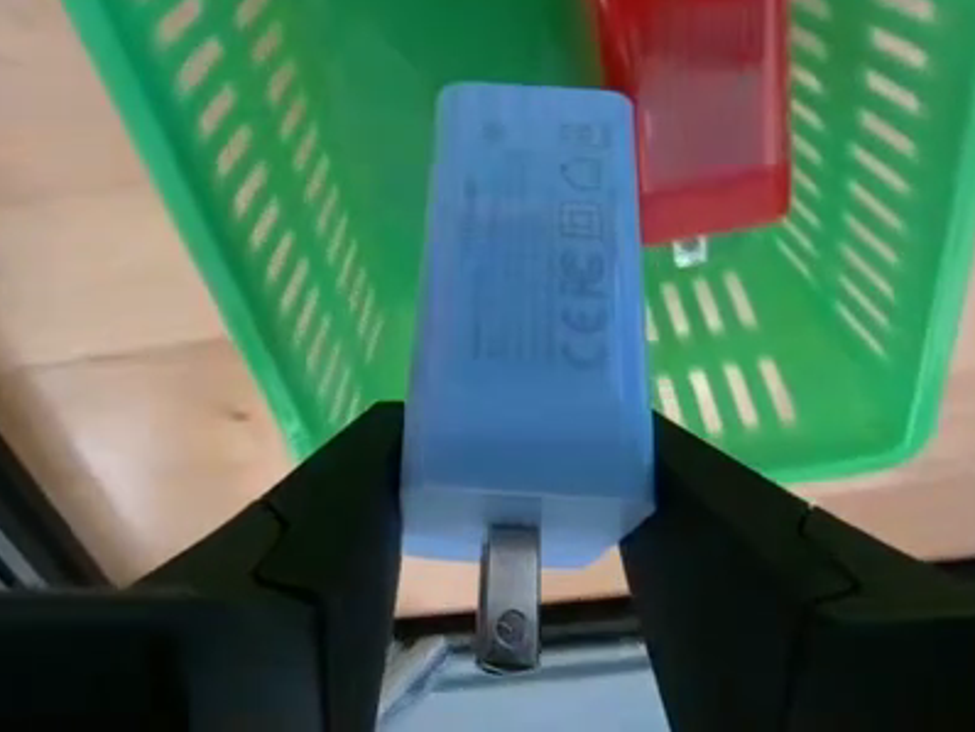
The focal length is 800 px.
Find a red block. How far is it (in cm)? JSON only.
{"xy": [682, 47], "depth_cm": 11.1}
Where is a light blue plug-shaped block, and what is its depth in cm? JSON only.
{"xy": [523, 317], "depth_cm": 8.7}
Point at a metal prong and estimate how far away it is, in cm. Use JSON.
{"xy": [503, 588], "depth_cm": 8.7}
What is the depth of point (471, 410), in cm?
8.3
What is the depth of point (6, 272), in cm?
19.0
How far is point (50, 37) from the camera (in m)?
0.154
